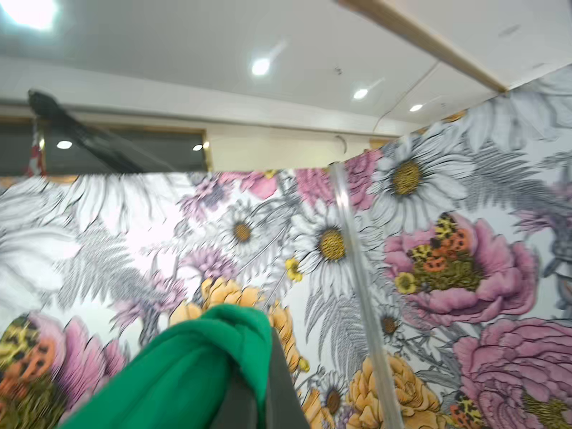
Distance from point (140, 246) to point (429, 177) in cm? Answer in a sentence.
Taking depth into account, point (429, 177) and point (140, 246) are 75.6 cm apart.
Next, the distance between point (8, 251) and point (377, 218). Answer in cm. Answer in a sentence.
In the real scene, point (8, 251) and point (377, 218) are separated by 90.3 cm, point to point.
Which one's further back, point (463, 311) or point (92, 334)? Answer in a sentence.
Given point (463, 311) and point (92, 334), the farther one from the lens is point (463, 311).
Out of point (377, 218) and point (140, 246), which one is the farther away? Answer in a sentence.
Comparing how far point (377, 218) and point (140, 246) are from the camera, the farther is point (377, 218).
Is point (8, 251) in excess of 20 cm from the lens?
Yes
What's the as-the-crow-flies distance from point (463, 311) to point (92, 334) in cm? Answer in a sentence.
The straight-line distance between point (463, 311) and point (92, 334) is 84.9 cm.
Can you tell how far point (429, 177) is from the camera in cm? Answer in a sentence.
From where the picture was taken, point (429, 177) is about 69.9 cm away.
